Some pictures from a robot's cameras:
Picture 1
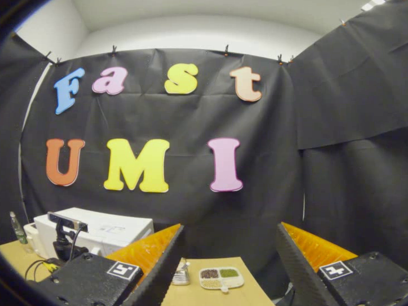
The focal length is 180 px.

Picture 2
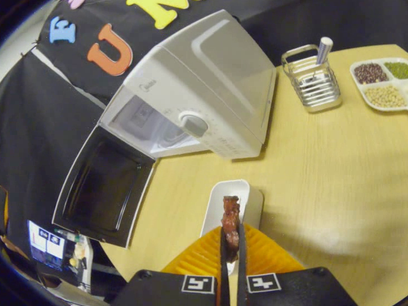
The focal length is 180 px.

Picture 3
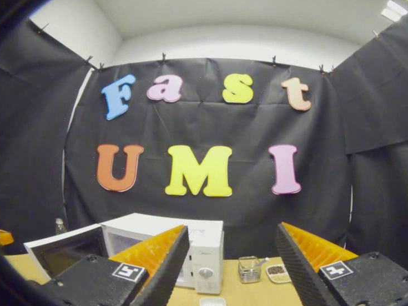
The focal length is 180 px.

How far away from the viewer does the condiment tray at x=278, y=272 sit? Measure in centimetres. 50.2
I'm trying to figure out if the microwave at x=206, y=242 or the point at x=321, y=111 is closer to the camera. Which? microwave at x=206, y=242
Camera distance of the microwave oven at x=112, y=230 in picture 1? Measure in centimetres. 48.0
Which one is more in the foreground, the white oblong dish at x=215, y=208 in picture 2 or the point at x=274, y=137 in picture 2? white oblong dish at x=215, y=208 in picture 2
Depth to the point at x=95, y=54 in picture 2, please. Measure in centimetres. 61.0
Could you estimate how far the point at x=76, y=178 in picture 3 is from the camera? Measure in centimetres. 87.3
